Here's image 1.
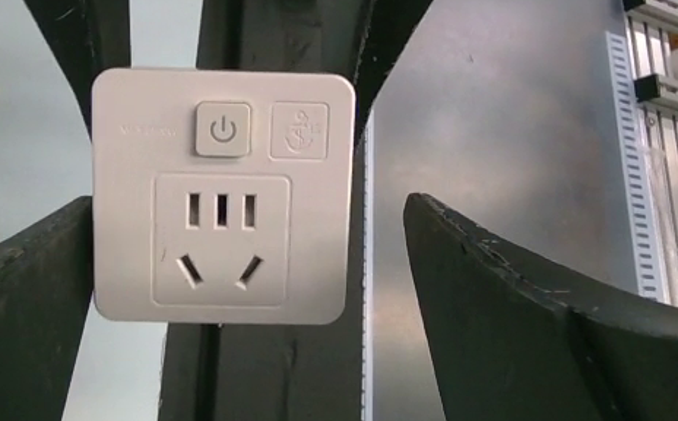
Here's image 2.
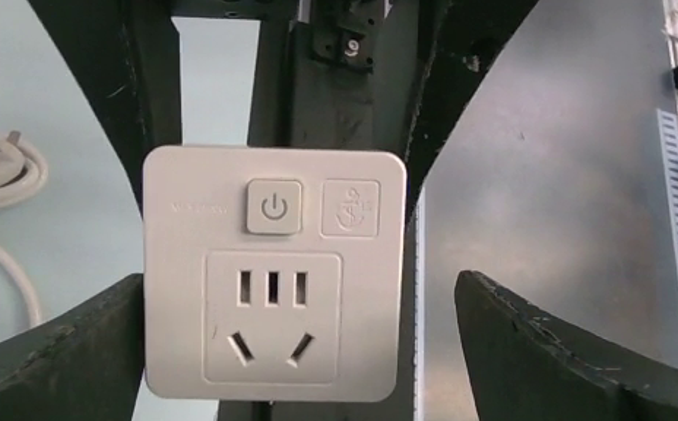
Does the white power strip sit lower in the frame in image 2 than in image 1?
yes
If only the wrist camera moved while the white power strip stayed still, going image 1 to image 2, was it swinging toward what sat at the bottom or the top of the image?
the top
